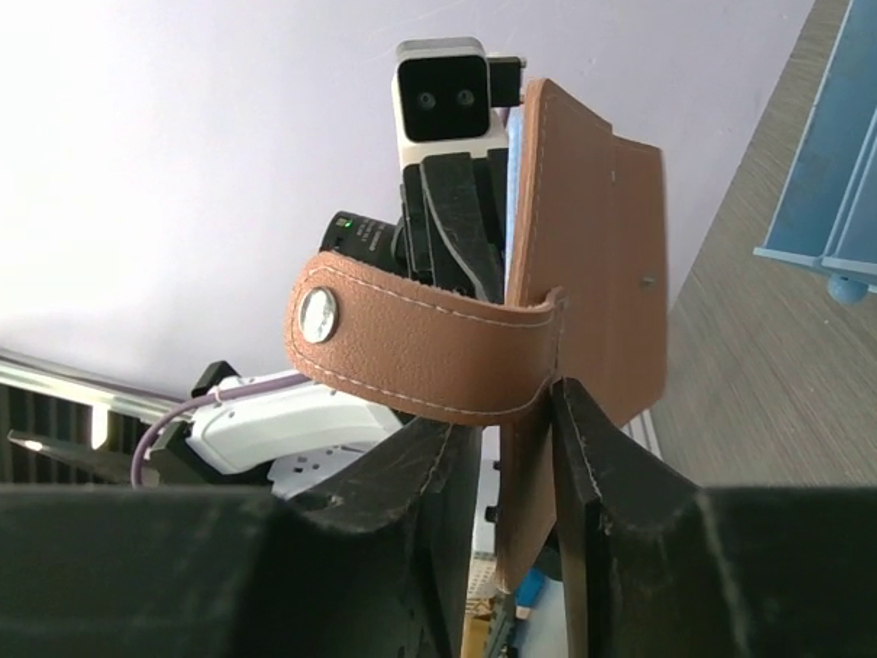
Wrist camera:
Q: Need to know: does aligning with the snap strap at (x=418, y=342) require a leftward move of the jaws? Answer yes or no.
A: yes
